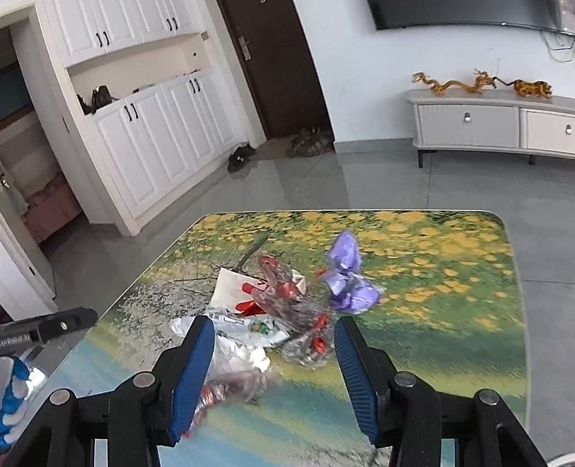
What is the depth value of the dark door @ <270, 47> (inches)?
91.8 inches or so.
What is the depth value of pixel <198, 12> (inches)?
84.7 inches or so.
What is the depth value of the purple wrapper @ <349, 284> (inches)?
11.6 inches or so.
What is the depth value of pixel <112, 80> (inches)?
71.8 inches or so.
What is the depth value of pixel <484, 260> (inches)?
12.0 inches or so.
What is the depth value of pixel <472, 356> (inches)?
8.5 inches or so.
